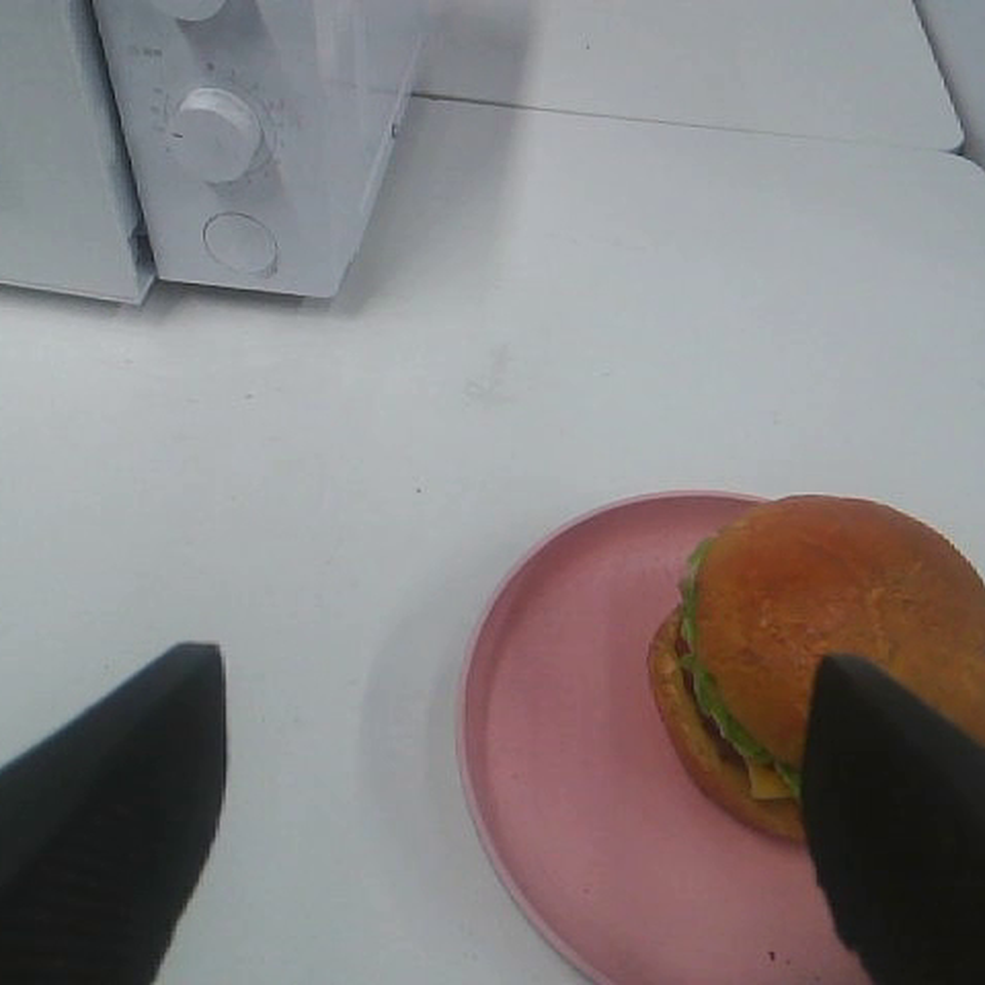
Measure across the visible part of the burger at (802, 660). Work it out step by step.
Real span: about 11.5 cm
Opposite edges: (668, 726), (978, 576)
Span in pixels = sqrt((978 - 668)^2 + (726 - 576)^2) = 344 px
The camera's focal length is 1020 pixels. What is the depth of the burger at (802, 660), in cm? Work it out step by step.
Distance from the camera = focal length * real span / span in pixels = 1020 * 11.5 / 344 = 34.1 cm
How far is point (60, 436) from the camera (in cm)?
47.3
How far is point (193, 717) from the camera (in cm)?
10.3
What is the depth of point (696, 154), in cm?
66.8
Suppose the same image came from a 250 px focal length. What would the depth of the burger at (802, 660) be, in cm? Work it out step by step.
Distance from the camera = focal length * real span / span in pixels = 250 * 11.5 / 344 = 8.4 cm
